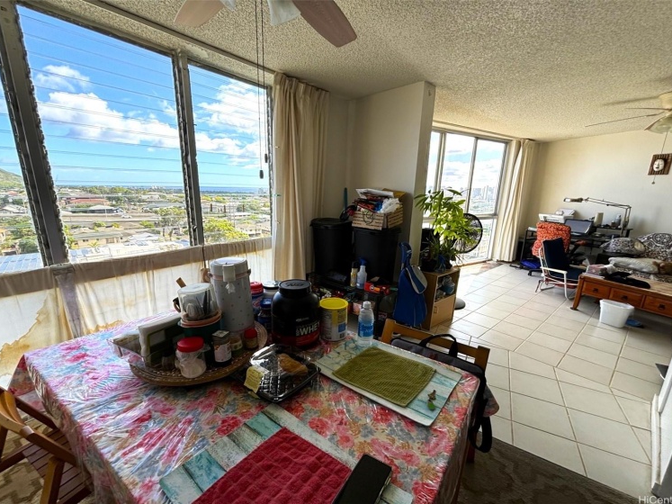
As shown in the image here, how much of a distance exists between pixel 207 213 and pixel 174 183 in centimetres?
32

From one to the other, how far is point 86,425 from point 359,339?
2.89 feet

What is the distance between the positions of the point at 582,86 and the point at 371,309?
2.92 metres

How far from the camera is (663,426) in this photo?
1592 mm

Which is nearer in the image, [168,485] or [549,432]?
[168,485]

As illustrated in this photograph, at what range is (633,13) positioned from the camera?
4.70 ft

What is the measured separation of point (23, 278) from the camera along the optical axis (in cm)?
151

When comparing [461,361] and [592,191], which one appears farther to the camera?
[592,191]

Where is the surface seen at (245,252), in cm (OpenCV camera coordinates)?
(-83, 0, 248)

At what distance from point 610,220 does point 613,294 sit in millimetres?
2363

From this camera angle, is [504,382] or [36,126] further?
[504,382]

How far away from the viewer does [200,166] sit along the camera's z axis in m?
2.16

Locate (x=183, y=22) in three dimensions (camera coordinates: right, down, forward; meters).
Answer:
(-0.67, -1.00, 1.21)

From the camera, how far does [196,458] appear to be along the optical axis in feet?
2.12

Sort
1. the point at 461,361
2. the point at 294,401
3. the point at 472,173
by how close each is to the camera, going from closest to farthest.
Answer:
1. the point at 294,401
2. the point at 461,361
3. the point at 472,173

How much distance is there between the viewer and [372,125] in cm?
286

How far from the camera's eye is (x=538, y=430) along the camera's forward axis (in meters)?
1.66

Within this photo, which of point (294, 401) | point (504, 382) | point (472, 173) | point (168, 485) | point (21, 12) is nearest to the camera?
point (168, 485)

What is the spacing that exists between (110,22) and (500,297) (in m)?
4.55

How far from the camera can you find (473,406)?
3.10 feet

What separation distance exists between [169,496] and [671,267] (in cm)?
526

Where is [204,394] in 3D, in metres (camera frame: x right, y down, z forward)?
(-0.41, 0.44, 0.86)

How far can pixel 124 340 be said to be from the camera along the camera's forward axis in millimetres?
1003
